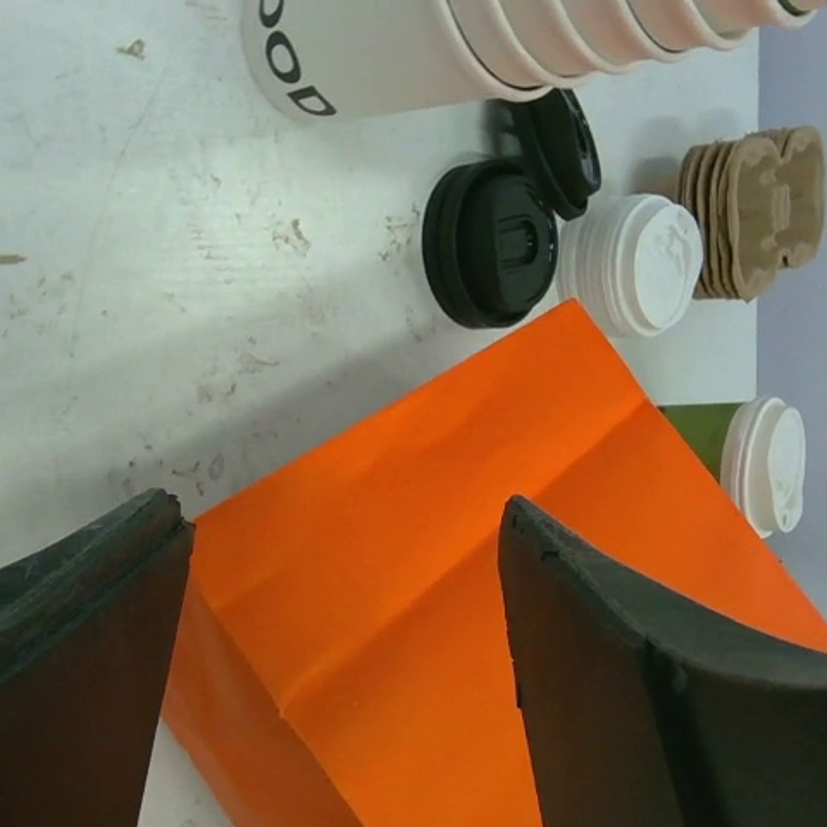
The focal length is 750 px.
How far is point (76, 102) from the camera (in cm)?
25.7
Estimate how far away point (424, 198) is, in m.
0.385
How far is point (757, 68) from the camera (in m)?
0.692
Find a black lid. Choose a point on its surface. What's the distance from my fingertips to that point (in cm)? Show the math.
Where the fingertips would meet: pixel (337, 507), depth: about 14.9 cm
Black lid: pixel (491, 233), depth: about 37.1 cm
Ahead = object depth - fingertip depth = 37.1 - 14.9 = 22.2 cm
Right of the fingertips: about 6.9 cm
Down from the fingertips: about -11.1 cm
Distance = sqrt(ahead^2 + right^2 + down^2) = sqrt(22.2^2 + 6.9^2 + (-11.1)^2) = 25.8 cm
